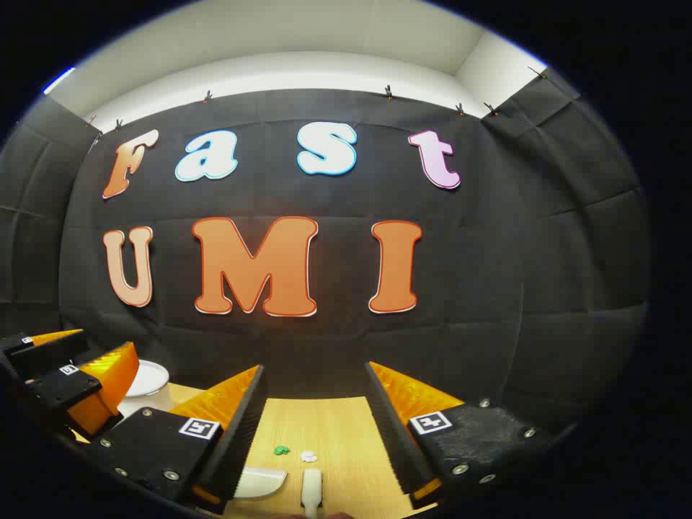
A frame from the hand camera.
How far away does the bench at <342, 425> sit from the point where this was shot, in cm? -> 49 centimeters.
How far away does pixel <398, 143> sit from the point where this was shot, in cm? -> 67 centimeters.
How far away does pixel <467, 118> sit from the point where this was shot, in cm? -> 76 centimeters.
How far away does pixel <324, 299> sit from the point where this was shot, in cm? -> 62 centimeters.
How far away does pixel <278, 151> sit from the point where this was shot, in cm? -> 60 centimeters.
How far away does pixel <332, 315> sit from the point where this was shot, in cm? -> 62 centimeters.
